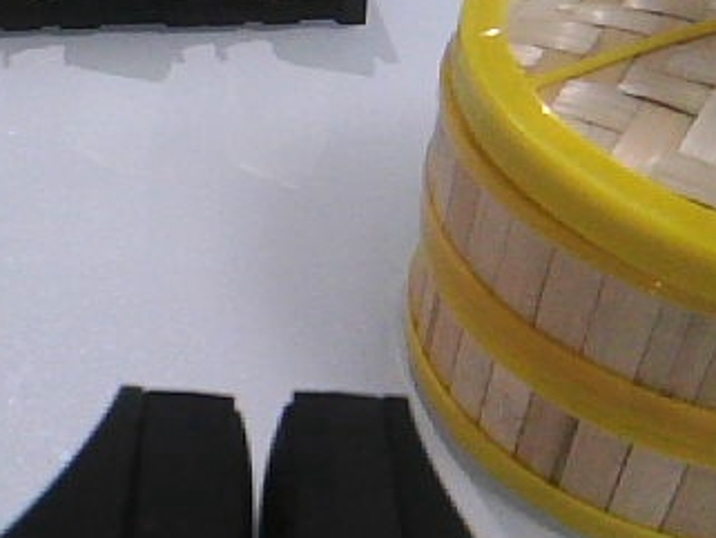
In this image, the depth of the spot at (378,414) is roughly 112 mm.
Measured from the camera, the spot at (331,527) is 93 mm away.
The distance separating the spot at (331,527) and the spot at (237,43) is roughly 564 mm.
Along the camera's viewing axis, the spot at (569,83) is 349 mm out.
